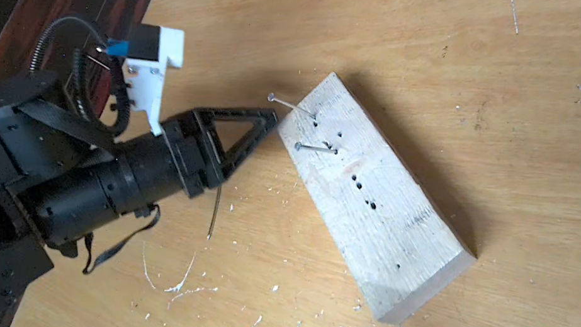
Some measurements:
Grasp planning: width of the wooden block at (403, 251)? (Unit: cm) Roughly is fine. roughly 8 centimetres
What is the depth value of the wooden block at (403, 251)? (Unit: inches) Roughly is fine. Close to 12 inches.
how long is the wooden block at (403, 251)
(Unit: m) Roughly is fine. Approximately 0.20 metres.
